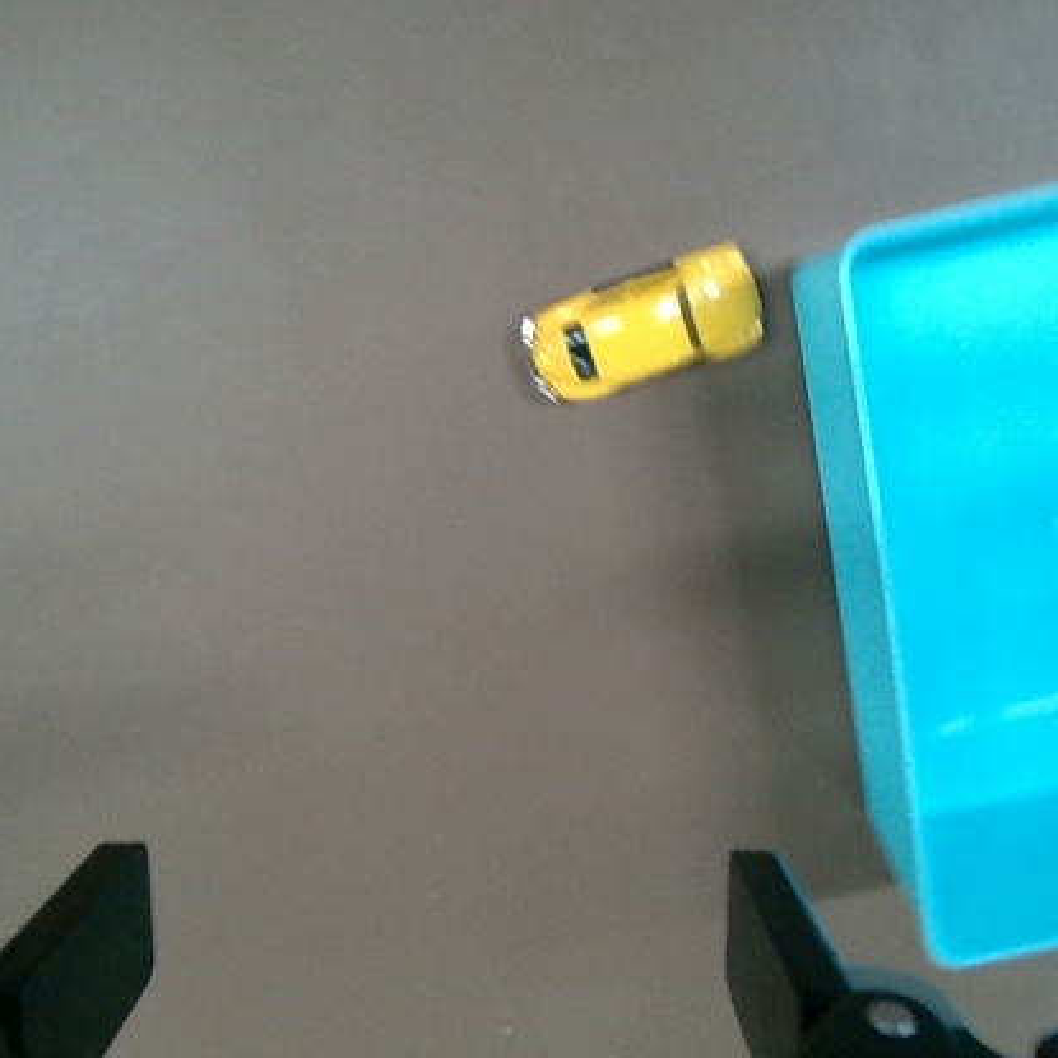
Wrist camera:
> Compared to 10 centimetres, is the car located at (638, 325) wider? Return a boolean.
false
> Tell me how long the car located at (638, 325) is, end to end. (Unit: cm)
About 10.4 centimetres, I think.
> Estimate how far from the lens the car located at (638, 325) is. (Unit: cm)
Its depth is about 43.2 centimetres.
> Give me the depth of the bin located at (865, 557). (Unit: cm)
Approximately 42.1 centimetres.
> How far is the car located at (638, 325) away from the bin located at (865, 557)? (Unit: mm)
140 millimetres or so.
